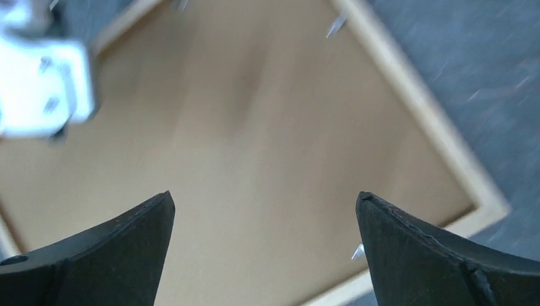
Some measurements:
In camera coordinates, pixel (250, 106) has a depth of 30.8 centimeters.
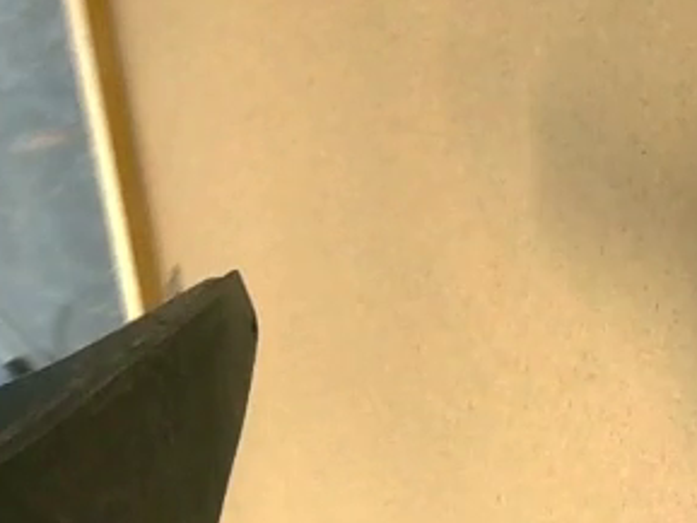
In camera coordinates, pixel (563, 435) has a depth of 19.2 centimeters.
